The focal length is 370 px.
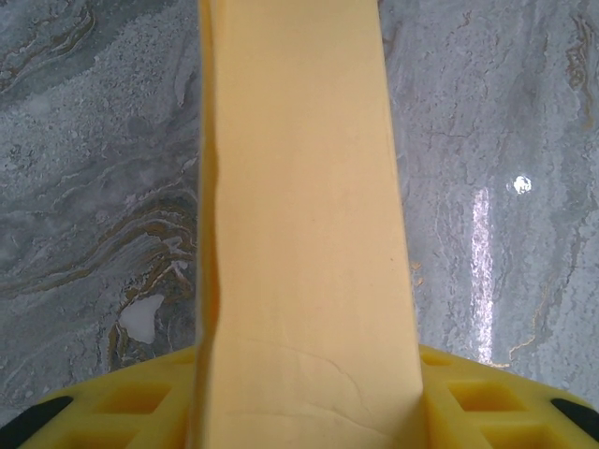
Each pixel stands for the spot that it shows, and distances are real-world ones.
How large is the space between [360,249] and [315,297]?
0.012 meters

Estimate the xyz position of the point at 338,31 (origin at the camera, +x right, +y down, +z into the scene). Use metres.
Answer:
(0.007, -0.041, 0.077)

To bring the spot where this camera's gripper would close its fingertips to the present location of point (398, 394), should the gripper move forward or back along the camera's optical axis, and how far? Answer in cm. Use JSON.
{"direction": "back", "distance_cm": 3.1}

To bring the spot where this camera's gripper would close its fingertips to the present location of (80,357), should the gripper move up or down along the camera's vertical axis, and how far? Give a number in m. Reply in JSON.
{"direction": "down", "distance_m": 0.023}

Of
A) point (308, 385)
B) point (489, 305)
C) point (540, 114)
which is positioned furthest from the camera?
point (540, 114)

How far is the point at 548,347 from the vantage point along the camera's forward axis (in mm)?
164

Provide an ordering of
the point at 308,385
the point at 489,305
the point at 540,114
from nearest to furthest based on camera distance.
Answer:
the point at 308,385
the point at 489,305
the point at 540,114

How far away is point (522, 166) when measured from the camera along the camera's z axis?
18.8 cm

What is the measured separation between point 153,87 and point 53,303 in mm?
119

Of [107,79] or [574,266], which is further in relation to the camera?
[107,79]

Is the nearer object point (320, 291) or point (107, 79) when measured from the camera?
point (320, 291)

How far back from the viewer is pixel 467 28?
21.1 centimetres

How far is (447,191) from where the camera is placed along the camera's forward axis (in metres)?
0.183

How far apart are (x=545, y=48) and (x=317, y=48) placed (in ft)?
0.659

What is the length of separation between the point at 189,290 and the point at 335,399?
0.123 m

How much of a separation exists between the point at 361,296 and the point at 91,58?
21.4 centimetres

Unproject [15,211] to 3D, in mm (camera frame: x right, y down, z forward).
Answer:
(-140, -6, 176)

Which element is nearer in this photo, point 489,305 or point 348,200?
point 348,200

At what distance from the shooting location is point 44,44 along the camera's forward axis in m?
0.203

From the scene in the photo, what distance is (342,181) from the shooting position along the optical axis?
69 mm

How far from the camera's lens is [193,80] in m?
0.198

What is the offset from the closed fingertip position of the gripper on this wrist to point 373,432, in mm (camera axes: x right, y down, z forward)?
(10, -1, -33)

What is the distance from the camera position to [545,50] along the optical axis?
0.208 meters

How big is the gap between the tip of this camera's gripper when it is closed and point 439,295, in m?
0.098

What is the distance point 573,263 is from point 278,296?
6.86 inches

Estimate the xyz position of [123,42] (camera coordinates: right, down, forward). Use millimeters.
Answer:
(-102, -103, 204)

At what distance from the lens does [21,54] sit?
0.200 m
